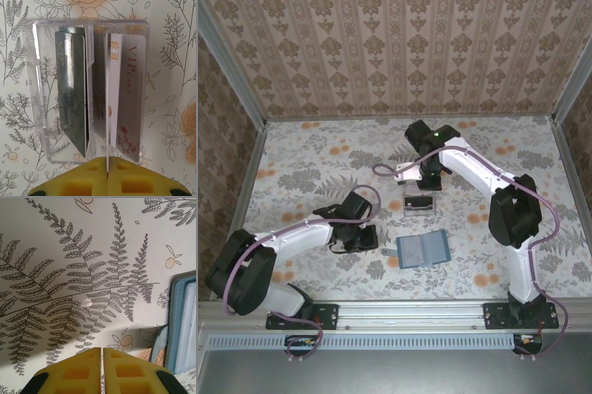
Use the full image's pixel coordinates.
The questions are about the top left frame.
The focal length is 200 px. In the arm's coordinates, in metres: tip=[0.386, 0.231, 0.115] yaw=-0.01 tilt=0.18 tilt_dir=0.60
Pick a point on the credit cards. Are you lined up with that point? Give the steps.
Credit cards: pixel (126, 96)
Going straight down, the gripper lands at: (95, 121)
Error right in the image ≈ 0.021 m
Error up in the image ≈ 0.018 m
Image right, in the arm's axes = (cos(yaw), sin(yaw)) = (cos(-0.01), sin(-0.01)) = (1.000, -0.010)
Image up, in the arm's axes = (-sin(yaw), cos(yaw)) = (0.010, 1.000)
Move = error right · image right + error up · image up = 0.021 · (1.000, -0.010) + 0.018 · (0.010, 1.000) = (0.021, 0.018) m
Goal = tip + move = (0.386, 0.231) + (0.021, 0.018) = (0.407, 0.249) m
Length of the move = √(0.021² + 0.018²) = 0.028 m
Lined up (within 0.02 m)? 0.028 ≥ 0.02, so no
